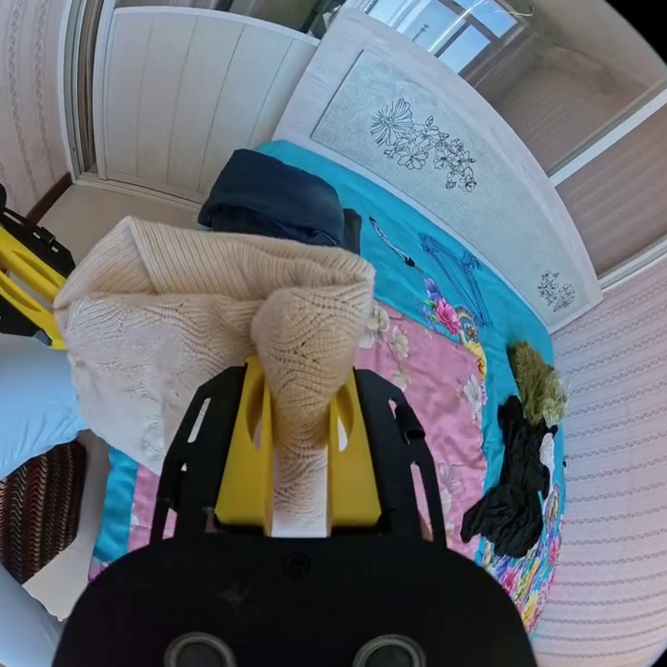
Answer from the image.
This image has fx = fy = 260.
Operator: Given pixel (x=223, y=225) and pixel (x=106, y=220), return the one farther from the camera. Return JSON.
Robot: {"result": "pixel (x=106, y=220)"}
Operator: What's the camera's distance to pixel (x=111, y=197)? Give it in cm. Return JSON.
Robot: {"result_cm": 115.6}
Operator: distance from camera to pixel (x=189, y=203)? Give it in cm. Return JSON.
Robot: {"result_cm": 140.6}
